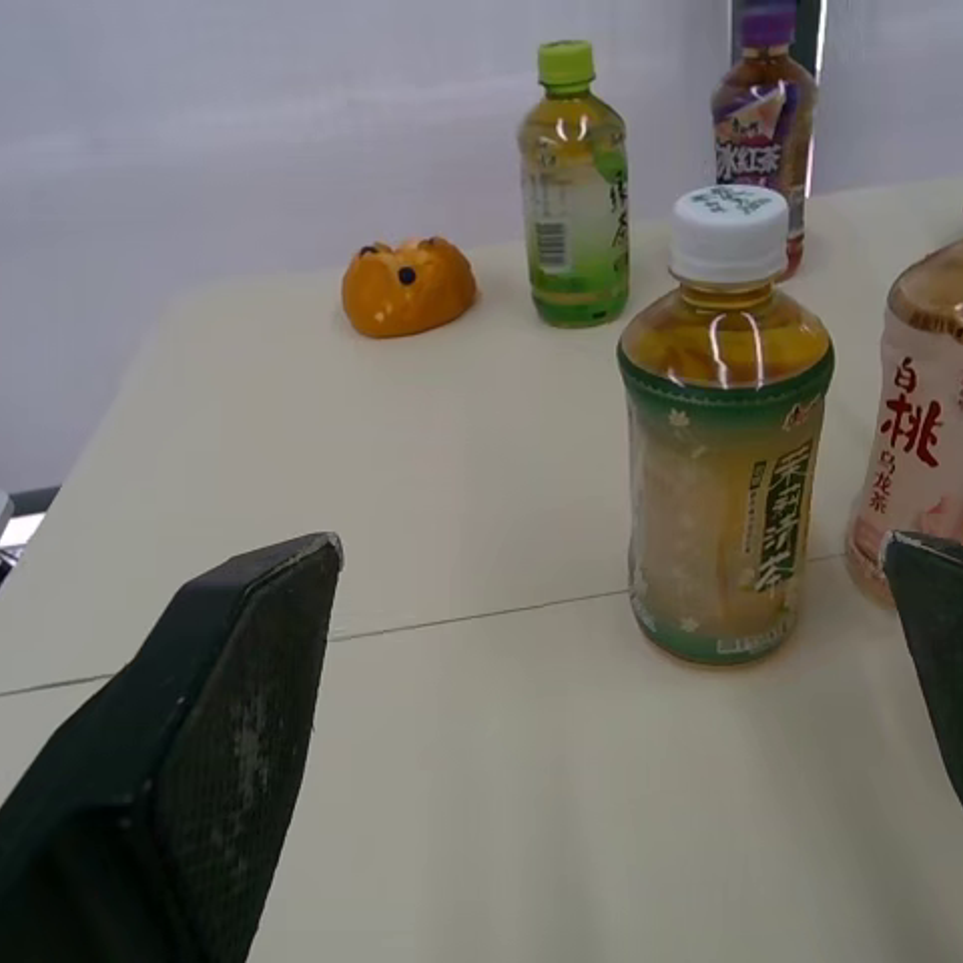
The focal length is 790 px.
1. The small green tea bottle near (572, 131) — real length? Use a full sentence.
The true length of the small green tea bottle near (572, 131), not its pixel size, is 15.7 centimetres.
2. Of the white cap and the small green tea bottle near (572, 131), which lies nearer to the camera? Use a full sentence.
Of the white cap and the small green tea bottle near (572, 131), the shallower in depth is the white cap.
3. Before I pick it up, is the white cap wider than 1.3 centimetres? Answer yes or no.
yes
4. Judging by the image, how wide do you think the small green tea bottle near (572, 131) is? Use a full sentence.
For the small green tea bottle near (572, 131), the width is 6.1 centimetres.
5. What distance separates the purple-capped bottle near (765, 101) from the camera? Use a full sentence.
The depth at the purple-capped bottle near (765, 101) is 45.3 centimetres.
